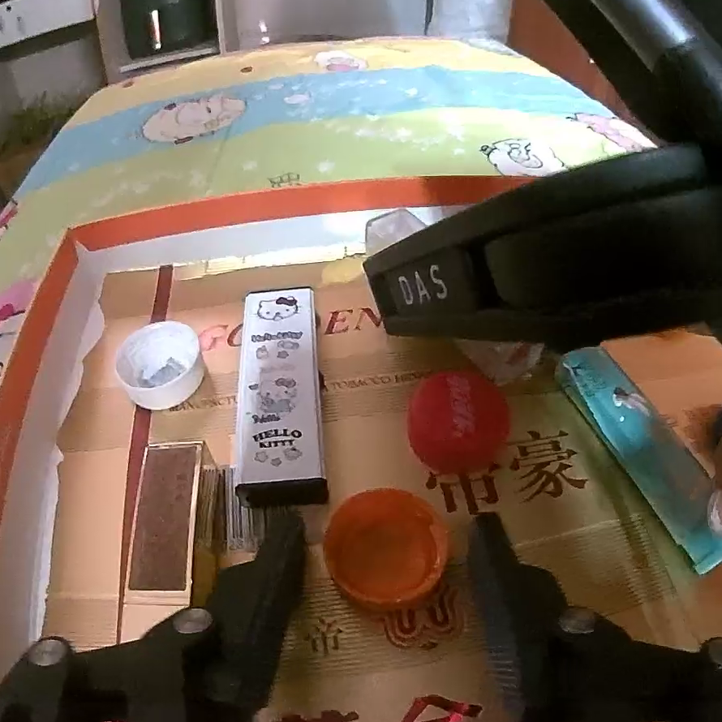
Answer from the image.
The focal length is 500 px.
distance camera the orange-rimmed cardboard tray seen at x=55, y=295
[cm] 15.5 cm
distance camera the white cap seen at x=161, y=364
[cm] 15.5 cm
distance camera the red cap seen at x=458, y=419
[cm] 13.8 cm
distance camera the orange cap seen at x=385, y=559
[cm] 11.9 cm
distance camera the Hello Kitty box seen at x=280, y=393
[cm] 14.4 cm
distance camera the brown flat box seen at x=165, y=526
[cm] 10.9 cm
